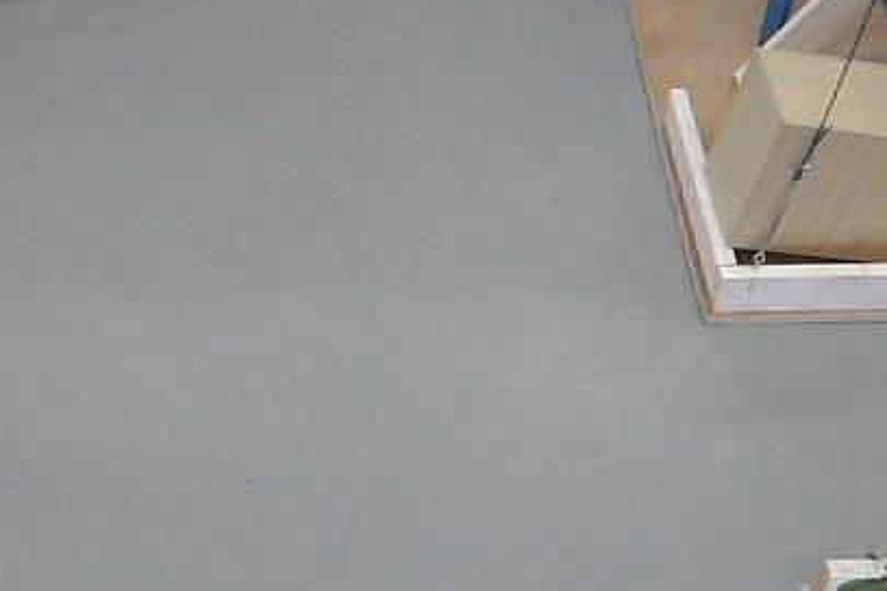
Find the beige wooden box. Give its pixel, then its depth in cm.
(809, 148), 166.4 cm
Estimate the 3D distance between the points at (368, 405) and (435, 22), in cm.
119.9
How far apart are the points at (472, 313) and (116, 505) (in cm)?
66.8
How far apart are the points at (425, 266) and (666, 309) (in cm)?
42.9
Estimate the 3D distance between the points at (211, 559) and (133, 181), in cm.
90.3
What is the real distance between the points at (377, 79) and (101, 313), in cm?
83.1
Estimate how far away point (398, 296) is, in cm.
186.0
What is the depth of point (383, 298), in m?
1.854
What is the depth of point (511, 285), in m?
1.873
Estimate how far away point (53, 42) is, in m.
2.502
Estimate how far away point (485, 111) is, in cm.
221.7
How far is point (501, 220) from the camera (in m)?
1.994
